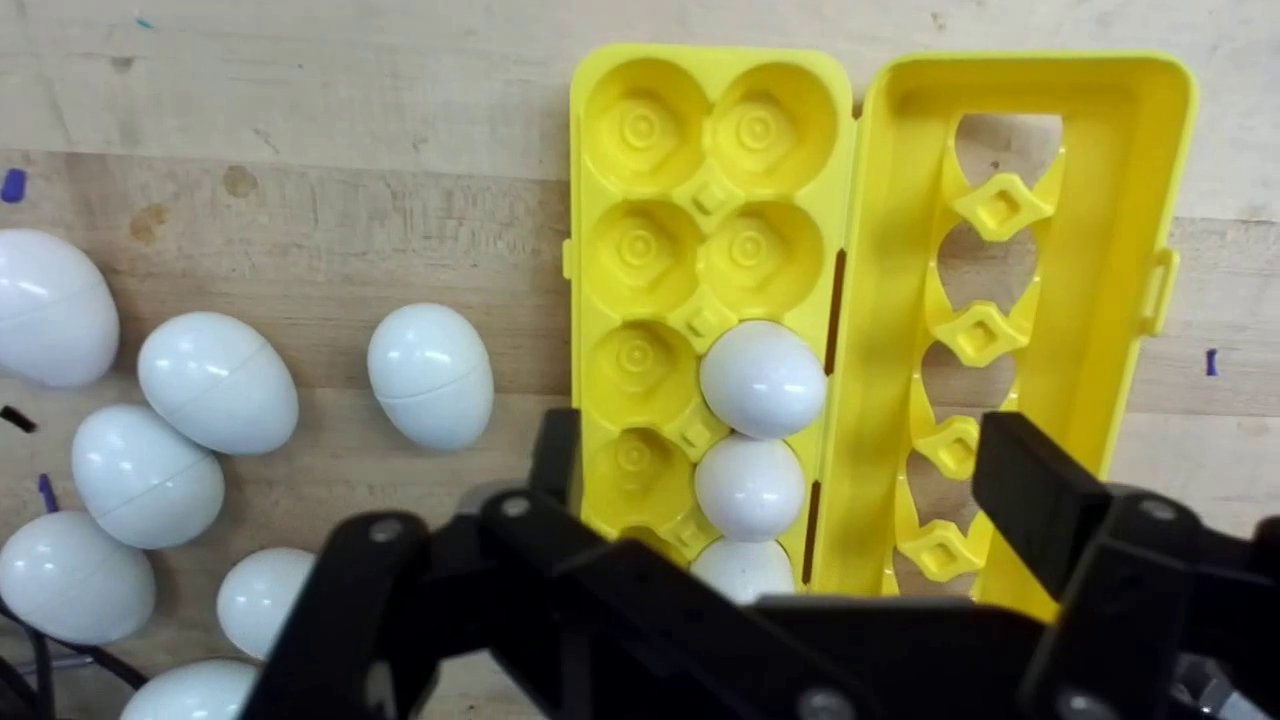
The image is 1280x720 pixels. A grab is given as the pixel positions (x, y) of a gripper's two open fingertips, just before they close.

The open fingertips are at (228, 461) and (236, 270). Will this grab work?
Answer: Yes

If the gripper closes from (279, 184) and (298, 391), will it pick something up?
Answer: No

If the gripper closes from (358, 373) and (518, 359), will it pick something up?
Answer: Yes

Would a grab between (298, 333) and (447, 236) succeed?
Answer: No

